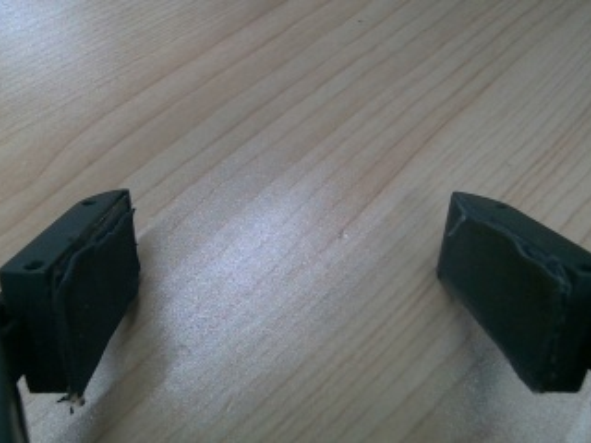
(1) Can you tell me which is farther away, pixel column 547, row 181 or pixel column 553, row 366?
Solution: Pixel column 547, row 181
(2) Can you tell me which is farther away, pixel column 529, row 95 or pixel column 152, row 150?
Solution: Pixel column 529, row 95
(3) Can you tell me which is farther away, pixel column 32, row 316 or pixel column 470, row 362?
Solution: Pixel column 470, row 362
(4) Along the viewing direction, how far away is pixel column 211, row 226? No need to be exact.
Solution: 4 in
(5) Any idea how far pixel column 553, row 366 is from pixel column 547, row 181? No need to be exact.
Solution: 3 in
(6) Measure pixel column 470, row 362 to pixel column 211, row 226, straight line. No need to be exact.
Solution: 3 in
(7) distance pixel column 32, row 316 and pixel column 529, row 95
No need to be exact.
Solution: 6 in
